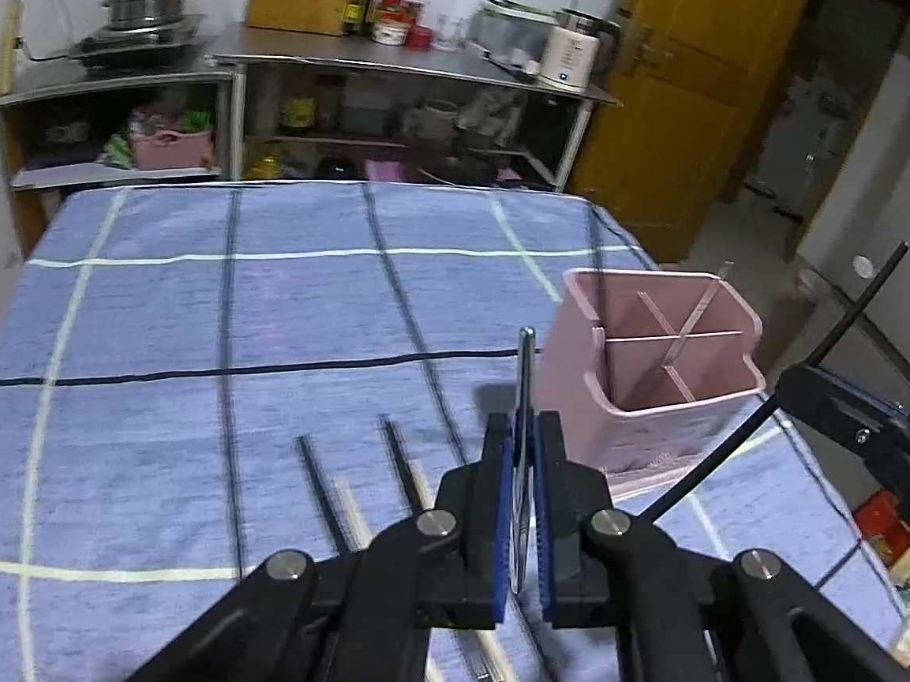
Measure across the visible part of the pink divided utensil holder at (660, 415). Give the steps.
Real size ~ 14.0 cm
Opposite edges: (648, 467), (653, 272)
Size in the image = sqrt((653 - 648)**2 + (467 - 272)**2) = 195 px
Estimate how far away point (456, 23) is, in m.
1.45
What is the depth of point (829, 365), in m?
1.07
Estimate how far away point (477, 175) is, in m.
1.46
